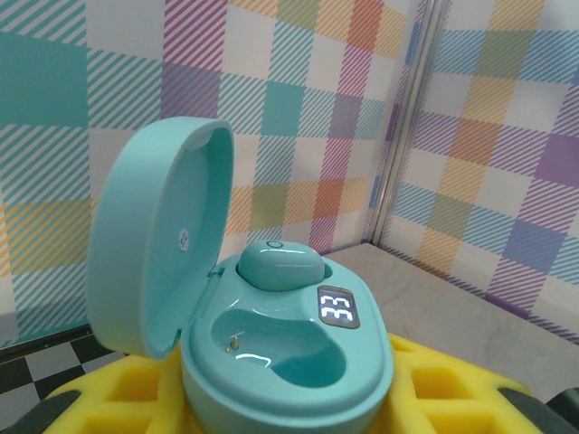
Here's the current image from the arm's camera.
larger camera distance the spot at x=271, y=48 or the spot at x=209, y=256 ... the spot at x=271, y=48
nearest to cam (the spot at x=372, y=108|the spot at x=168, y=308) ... the spot at x=168, y=308
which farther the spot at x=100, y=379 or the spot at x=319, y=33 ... the spot at x=319, y=33
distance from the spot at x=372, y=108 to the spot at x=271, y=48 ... 31.6 cm
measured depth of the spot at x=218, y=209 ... 9.5 cm
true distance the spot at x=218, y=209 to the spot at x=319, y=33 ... 60.6 cm
